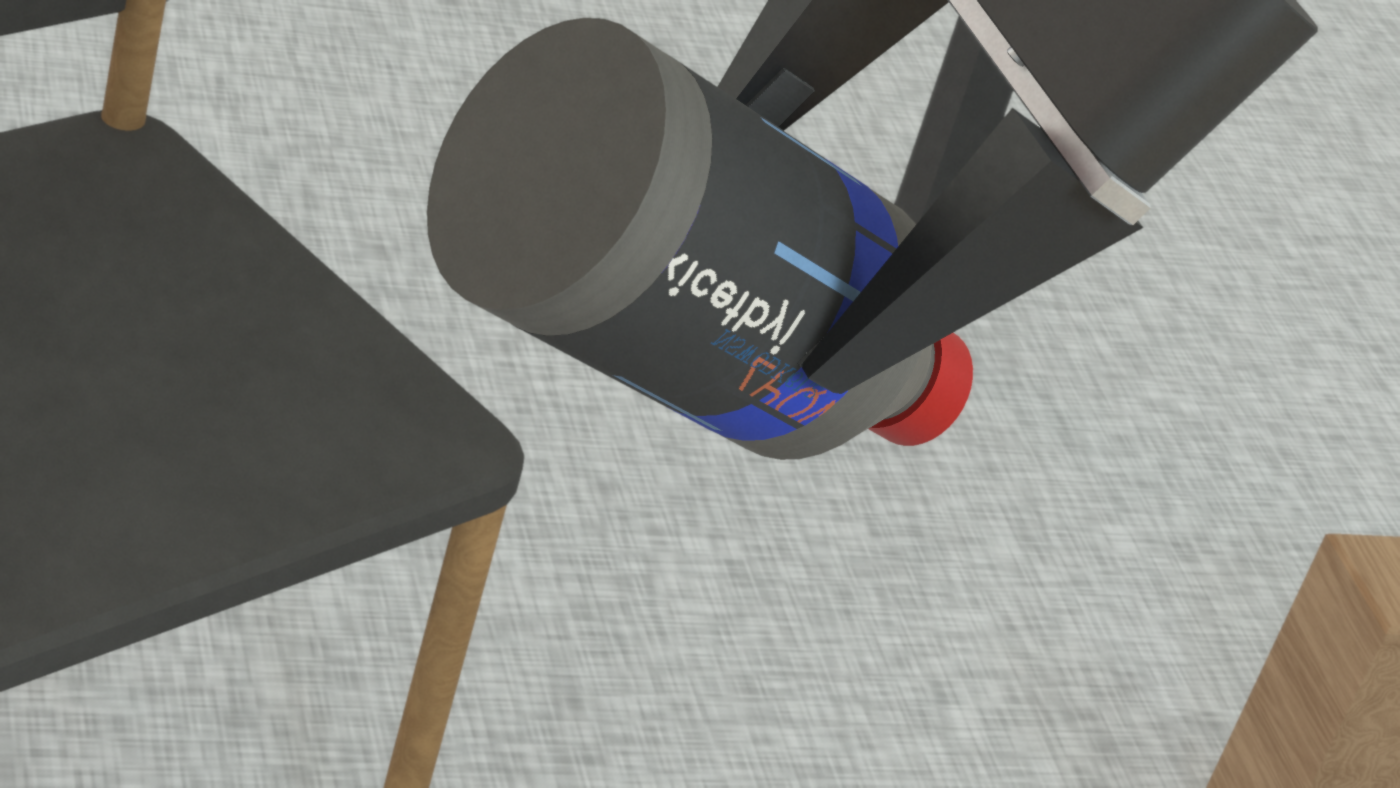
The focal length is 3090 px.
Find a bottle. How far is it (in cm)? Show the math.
Pixel: (674, 243)
Opposite edges: (628, 386), (790, 136)
Apparent span = √((790 − 628)² + (386 − 136)²) = 298 px
Actual span ≈ 6.3 cm
Distance from the camera = focal length × actual span / apparent span = 3090 × 6.3 / 298 = 65.3 cm
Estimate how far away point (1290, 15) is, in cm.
61.0
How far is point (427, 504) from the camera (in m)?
1.745
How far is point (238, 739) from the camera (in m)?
2.220
